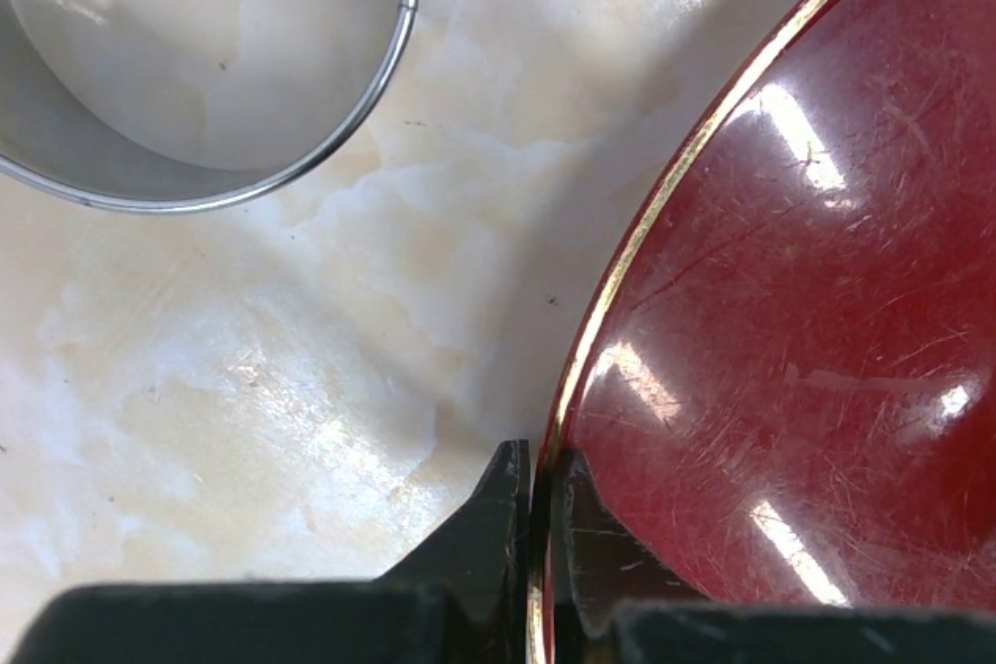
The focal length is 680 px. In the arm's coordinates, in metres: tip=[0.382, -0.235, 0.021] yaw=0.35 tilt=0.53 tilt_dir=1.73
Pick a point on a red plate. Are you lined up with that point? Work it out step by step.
Red plate: at (896, 299)
Spot straight below the gripper: (535, 454)
Error right in the picture ~ 0.077 m
Error up in the picture ~ 0.036 m
Picture right, in the arm's axes = (cos(yaw), sin(yaw)) = (cos(0.35), sin(0.35)) = (0.939, 0.343)
Picture up, in the arm's axes = (-sin(yaw), cos(yaw)) = (-0.343, 0.939)
Move = error right * picture right + error up * picture up = 0.077 * (0.939, 0.343) + 0.036 * (-0.343, 0.939) = (0.060, 0.060) m
Target = tip + move = (0.382, -0.235) + (0.060, 0.060) = (0.442, -0.175) m
Length of the move = sqrt(0.060**2 + 0.060**2) = 0.085 m
Lined up (within 0.02 m)? 0.085 >= 0.02, so no
